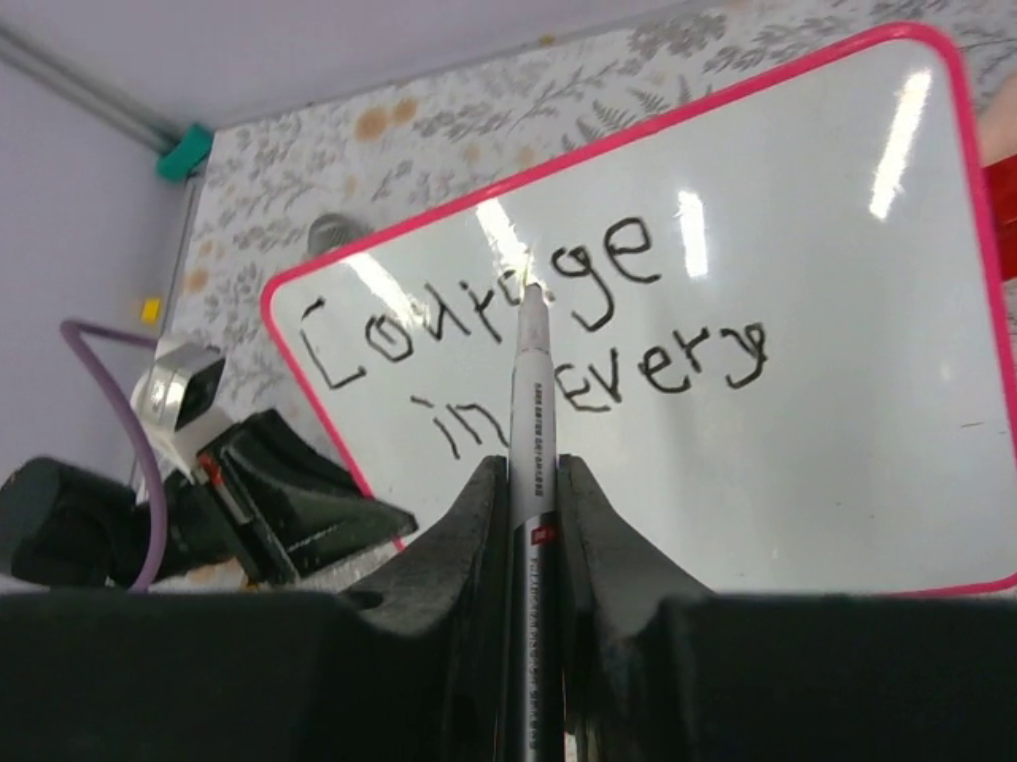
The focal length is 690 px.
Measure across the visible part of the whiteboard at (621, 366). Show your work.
Actual span ≈ 34.5 cm
Edge pixels: (324, 422), (1002, 296)
Span in the image = √((1002 − 324)² + (422 − 296)²) = 690 px
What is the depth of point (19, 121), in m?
0.693
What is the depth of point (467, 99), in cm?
63.7
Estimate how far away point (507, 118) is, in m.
0.610
